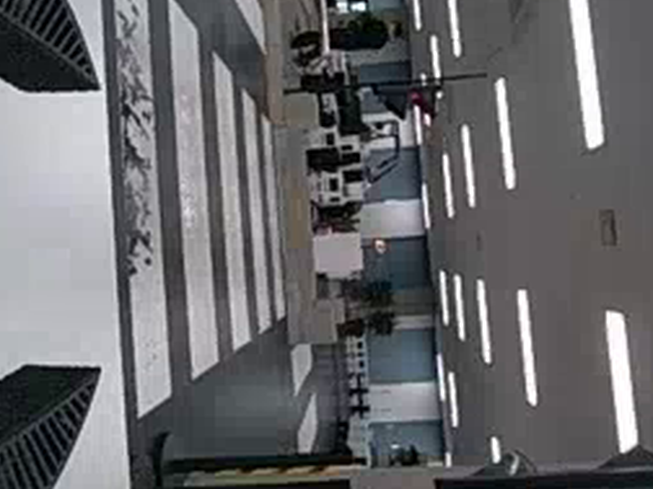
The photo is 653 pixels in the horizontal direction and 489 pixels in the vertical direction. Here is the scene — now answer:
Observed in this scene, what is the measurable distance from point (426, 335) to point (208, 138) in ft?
34.135

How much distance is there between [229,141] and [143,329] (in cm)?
225.3

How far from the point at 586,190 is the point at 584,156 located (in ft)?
0.825

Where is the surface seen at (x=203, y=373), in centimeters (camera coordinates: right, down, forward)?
(-73.6, 76.9, 333.6)

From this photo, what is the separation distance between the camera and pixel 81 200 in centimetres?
59.0

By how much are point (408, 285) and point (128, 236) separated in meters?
11.227

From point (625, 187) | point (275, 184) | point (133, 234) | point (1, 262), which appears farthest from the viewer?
point (275, 184)

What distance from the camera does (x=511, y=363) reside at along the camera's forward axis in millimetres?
7128

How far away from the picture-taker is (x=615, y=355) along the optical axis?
12.969 ft

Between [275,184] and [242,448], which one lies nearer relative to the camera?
[242,448]

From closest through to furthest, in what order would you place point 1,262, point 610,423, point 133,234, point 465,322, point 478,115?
point 1,262, point 133,234, point 610,423, point 478,115, point 465,322

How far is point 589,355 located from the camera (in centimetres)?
449.8

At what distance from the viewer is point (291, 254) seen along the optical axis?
699.7cm

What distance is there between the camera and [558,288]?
511.2 centimetres

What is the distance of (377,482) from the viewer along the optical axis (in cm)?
272.1

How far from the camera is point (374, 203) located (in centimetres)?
1331.6

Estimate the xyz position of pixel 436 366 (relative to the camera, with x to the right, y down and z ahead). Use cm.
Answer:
(252.9, 282.2, 1333.1)

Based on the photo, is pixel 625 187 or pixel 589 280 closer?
pixel 625 187

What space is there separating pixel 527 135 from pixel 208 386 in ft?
13.174

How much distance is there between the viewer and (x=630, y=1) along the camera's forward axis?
10.972 ft

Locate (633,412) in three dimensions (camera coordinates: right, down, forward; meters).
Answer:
(2.002, 1.101, 3.813)

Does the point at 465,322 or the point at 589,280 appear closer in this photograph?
the point at 589,280

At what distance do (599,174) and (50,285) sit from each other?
13.560 ft
